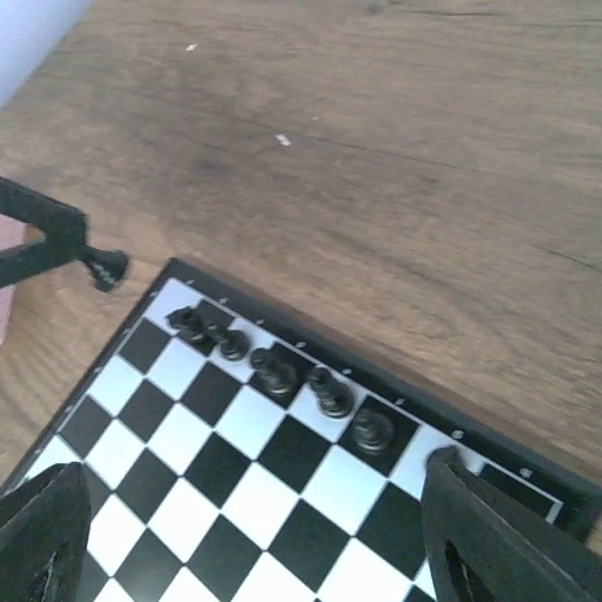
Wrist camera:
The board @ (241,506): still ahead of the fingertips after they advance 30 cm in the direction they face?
No.
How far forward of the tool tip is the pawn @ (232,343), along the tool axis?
About 18.8 cm.
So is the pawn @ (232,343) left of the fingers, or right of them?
Left.
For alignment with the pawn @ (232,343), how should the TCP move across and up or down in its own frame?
Left: 1.2 cm, down: 7.0 cm.
